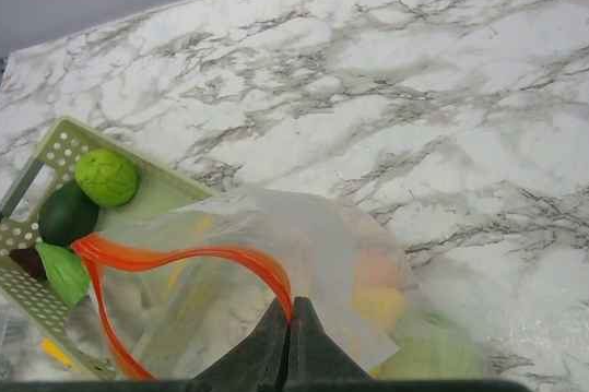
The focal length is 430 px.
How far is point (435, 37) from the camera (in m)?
0.469
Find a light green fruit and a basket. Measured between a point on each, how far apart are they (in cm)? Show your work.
Light green fruit: at (105, 175), depth ≈ 49.7 cm
Basket: at (166, 189), depth ≈ 53.2 cm
Gap in the image plane ≈ 6.1 cm
Depth gap = 53.2 - 49.7 = 3.5 cm
Total distance = sqrt(gap in the image plane^2 + depth gap^2) = sqrt(6.1^2 + 3.5^2) = 7.0 cm
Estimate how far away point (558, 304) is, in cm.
35.4
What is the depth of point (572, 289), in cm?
35.4
